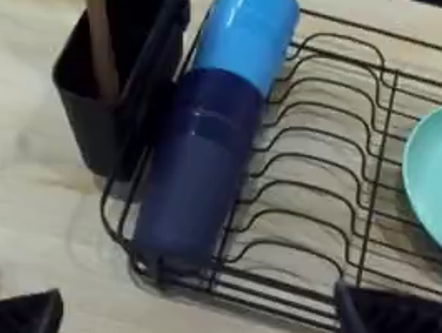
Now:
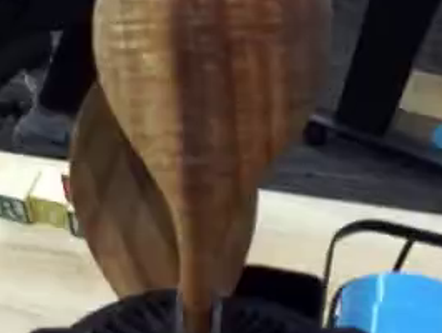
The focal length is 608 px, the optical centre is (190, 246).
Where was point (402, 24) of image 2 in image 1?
out of view
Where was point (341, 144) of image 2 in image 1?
out of view
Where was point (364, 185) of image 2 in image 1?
hidden
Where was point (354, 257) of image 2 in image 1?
out of view
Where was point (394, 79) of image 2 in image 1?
out of view
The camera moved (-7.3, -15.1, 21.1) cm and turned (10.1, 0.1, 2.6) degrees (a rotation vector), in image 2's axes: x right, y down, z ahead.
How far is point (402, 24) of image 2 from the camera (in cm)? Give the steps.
Match in image 1: out of view, so can't triangulate
Estimated depth ≈ 137.4 cm
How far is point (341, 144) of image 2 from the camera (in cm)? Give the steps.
Match in image 1: out of view, so can't triangulate
Estimated depth ≈ 175.6 cm
